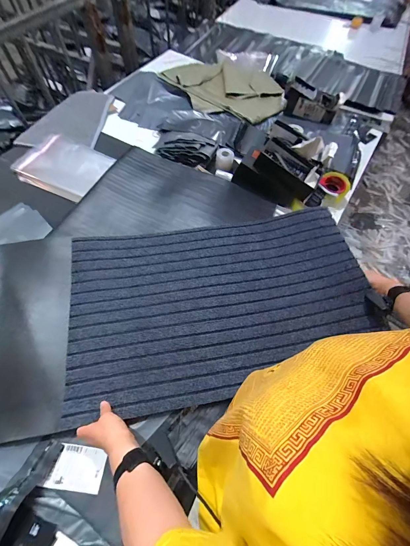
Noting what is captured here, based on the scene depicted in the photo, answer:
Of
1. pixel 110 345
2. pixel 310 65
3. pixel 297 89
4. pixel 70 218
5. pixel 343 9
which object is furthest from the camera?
pixel 343 9

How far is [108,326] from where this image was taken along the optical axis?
65.5cm

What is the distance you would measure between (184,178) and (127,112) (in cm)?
54.7

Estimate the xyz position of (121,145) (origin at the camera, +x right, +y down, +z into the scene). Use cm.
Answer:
(-36.0, -55.3, 110.5)

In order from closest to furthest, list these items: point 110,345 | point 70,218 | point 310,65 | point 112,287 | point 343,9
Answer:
point 110,345
point 112,287
point 70,218
point 310,65
point 343,9

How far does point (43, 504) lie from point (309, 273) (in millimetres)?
808

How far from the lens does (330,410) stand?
22.9 centimetres

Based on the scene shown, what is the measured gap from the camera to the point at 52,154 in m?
0.999

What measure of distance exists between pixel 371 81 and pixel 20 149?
1531 millimetres

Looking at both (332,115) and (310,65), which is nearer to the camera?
(332,115)

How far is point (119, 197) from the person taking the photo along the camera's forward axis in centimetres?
87.8

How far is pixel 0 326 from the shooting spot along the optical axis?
635mm

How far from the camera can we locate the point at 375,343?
29.0 cm

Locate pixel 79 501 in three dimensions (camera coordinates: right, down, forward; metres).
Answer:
(-0.256, 0.468, 0.521)

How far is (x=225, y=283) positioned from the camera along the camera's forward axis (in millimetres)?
733

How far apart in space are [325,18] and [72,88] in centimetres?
195.3

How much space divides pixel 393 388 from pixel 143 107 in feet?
4.381

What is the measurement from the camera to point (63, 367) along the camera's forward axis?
60.2 cm

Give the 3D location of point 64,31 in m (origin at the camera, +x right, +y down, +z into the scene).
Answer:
(-0.864, -1.482, 1.564)

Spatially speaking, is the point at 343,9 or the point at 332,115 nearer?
the point at 332,115

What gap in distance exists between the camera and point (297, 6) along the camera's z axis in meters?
1.492

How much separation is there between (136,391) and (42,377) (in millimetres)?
220

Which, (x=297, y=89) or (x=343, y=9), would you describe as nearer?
(x=297, y=89)
